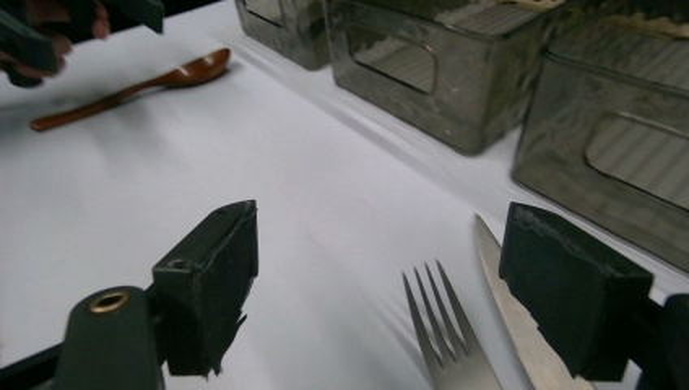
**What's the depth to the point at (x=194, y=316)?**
6 centimeters

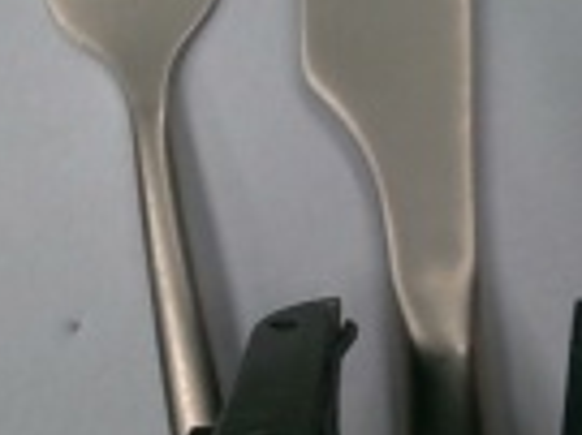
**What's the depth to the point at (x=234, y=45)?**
12 centimeters

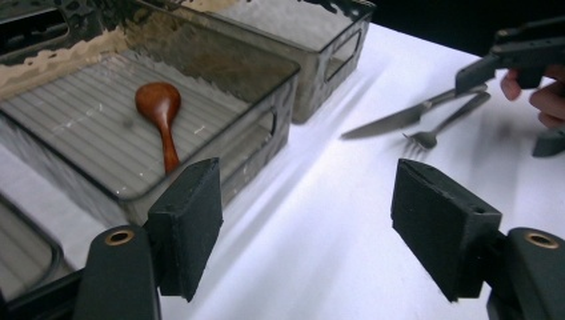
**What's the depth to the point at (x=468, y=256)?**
7 centimeters

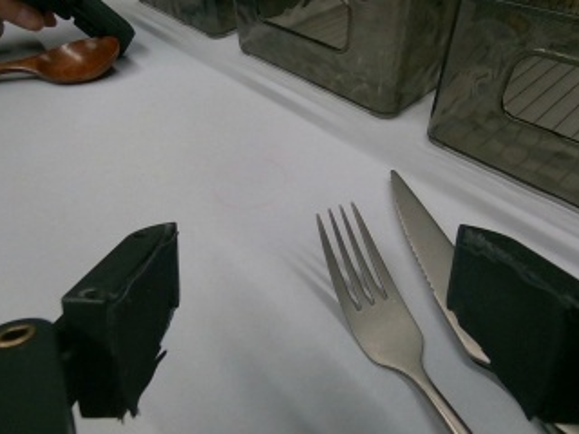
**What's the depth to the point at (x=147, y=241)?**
8 centimeters

